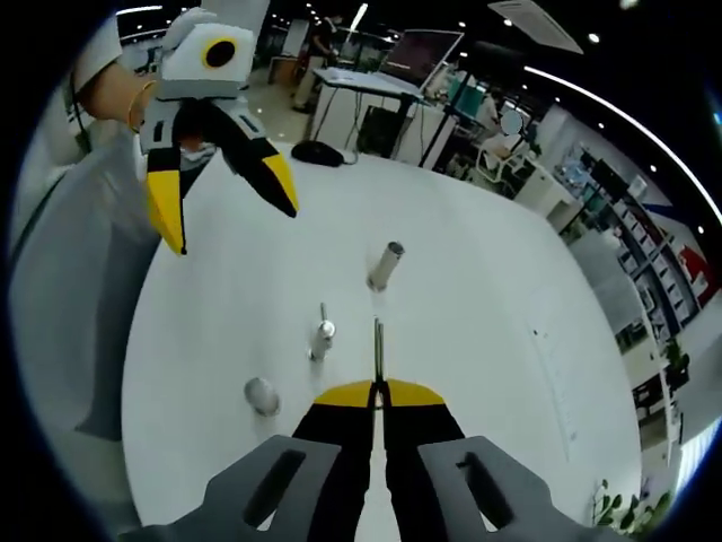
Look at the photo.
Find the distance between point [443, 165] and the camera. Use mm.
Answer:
It's about 2115 mm away.
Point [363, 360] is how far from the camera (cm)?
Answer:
The camera is 23.4 cm from point [363, 360].
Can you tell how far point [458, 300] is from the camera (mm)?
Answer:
It's 331 mm away.
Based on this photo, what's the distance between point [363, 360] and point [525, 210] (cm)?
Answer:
Looks like 84.8 cm.
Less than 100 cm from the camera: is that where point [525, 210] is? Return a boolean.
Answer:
True
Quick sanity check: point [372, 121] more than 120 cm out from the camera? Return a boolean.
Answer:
True
